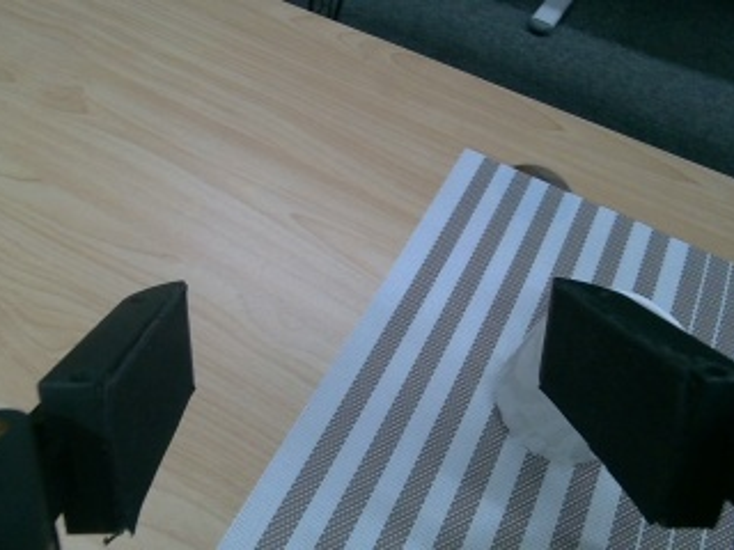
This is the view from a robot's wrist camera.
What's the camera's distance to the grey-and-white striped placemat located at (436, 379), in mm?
265 mm.
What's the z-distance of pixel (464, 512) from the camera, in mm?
234 mm.
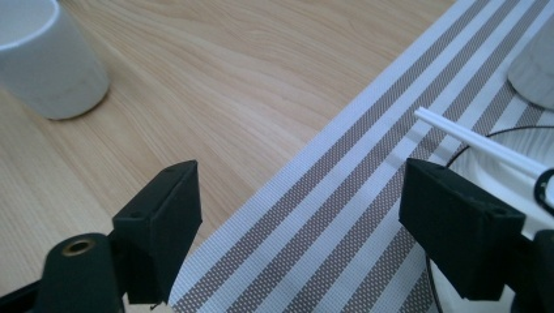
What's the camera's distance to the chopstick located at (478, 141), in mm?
162 mm.
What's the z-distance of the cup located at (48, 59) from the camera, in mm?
178 mm.
